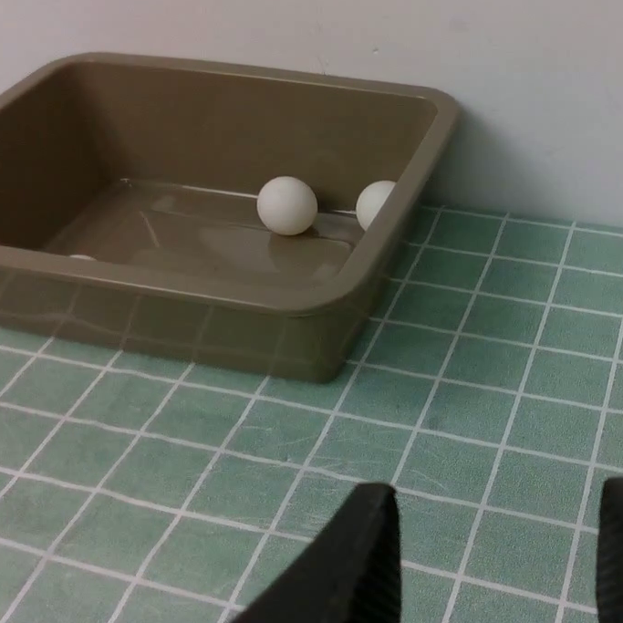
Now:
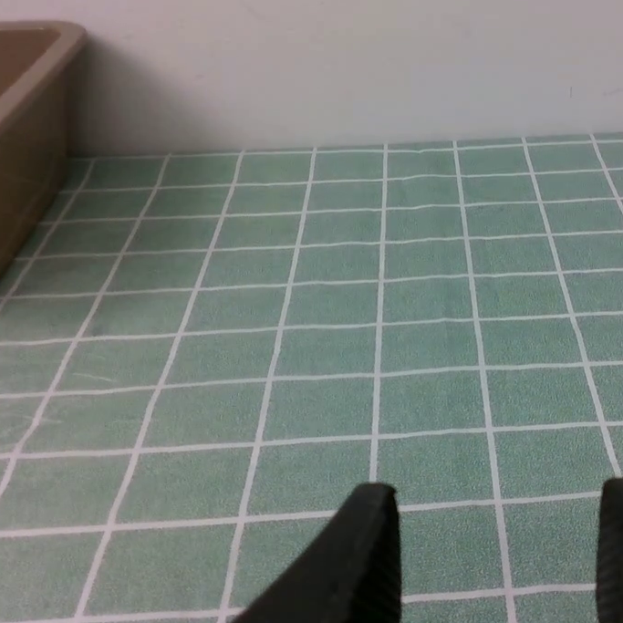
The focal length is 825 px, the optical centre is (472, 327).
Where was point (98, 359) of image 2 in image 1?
[432, 458]
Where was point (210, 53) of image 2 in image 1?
[566, 134]
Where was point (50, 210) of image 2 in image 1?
[400, 265]
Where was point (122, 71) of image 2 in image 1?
[482, 138]
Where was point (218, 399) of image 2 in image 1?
[531, 536]
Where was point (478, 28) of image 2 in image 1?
out of view
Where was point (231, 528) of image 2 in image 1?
out of view
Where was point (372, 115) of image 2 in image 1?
out of view
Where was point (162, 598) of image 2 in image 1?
out of view
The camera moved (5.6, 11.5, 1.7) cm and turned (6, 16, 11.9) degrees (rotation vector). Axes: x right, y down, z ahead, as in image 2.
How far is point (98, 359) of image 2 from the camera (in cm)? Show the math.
In image 1: (432, 458)
Lens distortion: small
With the camera's turn undone = (432, 458) rotated by (-6, -16, -11.9) degrees = (230, 588)
Shift in y = 588 - 359 = 229 px
Pixels from centre = 588 - 327 = 261 px
Depth = (focal length * move down - pixels from centre * move ahead) / shift = (825 * 11.5 - 261 * 1.7) / 229 = (9487.5 - 443.7) / 229 = 9043.8 / 229 = 39.5 cm
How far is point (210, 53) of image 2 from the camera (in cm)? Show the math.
In image 1: (566, 134)
Lens distortion: small
With the camera's turn undone = (566, 134) rotated by (-6, -16, -11.9) degrees = (303, 230)
Shift in y = 230 - 53 = 177 px
Pixels from centre = 230 - 327 = -97 px
Depth = (focal length * move down - pixels from centre * move ahead) / shift = (825 * 11.5 - (-97) * 1.7) / 177 = (9487.5 - (-164.9)) / 177 = 9652.4 / 177 = 54.5 cm
